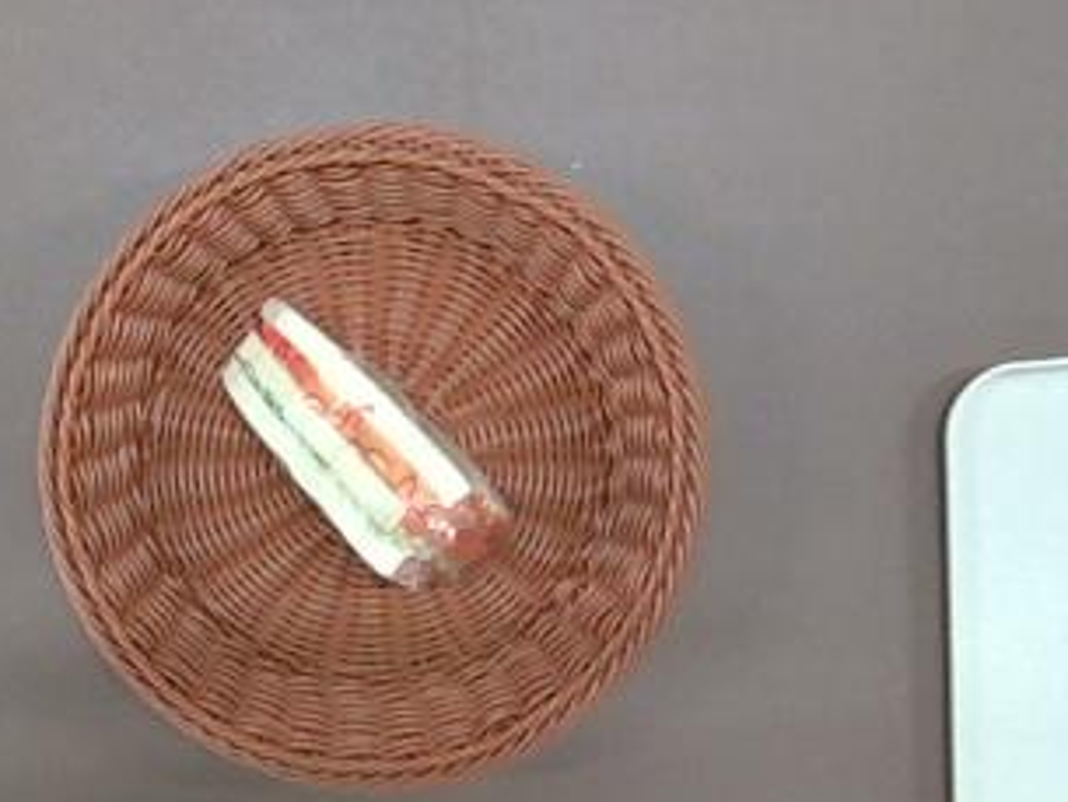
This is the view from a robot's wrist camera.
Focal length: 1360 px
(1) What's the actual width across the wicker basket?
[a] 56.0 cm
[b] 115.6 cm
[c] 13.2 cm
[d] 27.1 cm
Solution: [d]
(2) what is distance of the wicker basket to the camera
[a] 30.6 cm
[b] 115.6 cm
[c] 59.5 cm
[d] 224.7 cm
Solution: [c]
